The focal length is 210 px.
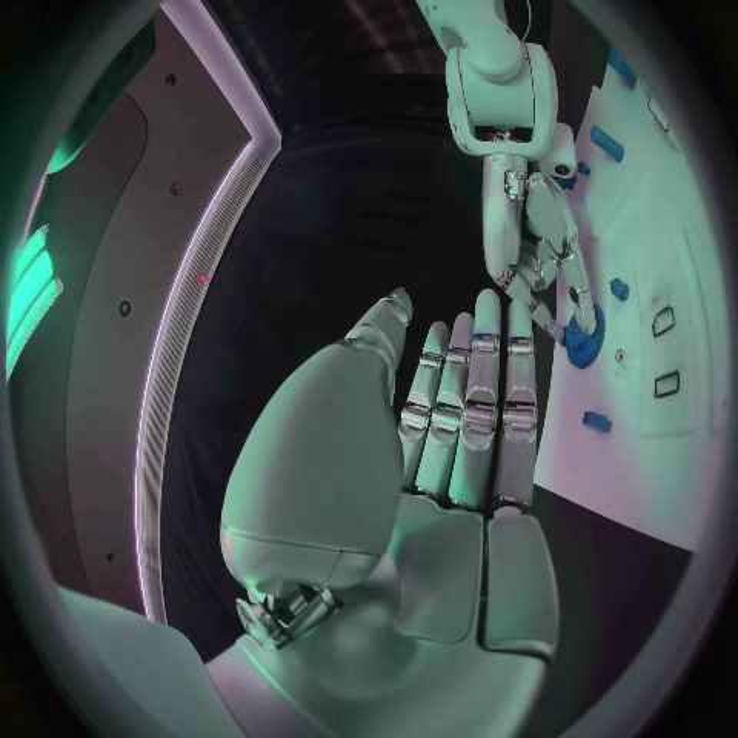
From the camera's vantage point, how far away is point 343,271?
2.334 ft

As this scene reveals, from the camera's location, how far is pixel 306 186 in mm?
873

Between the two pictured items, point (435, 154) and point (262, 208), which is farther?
point (262, 208)

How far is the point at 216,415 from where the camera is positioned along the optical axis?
0.79 metres

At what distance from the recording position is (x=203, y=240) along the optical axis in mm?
954

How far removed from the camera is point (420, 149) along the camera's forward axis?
28.71 inches

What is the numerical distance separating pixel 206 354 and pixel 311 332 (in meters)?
0.67

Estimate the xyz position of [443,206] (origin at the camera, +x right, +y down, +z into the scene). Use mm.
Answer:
(261, -476, 648)

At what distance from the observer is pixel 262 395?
2.380ft

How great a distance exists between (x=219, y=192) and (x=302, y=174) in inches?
23.57

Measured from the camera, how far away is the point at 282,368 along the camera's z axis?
0.72m

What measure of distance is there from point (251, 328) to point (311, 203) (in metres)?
0.53

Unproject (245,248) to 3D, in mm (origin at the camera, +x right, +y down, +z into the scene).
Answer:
(-682, -529, 941)

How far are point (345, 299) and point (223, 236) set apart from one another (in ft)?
3.43

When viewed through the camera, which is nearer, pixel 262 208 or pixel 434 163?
pixel 434 163

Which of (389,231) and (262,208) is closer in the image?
(389,231)

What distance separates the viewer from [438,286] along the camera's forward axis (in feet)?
1.99
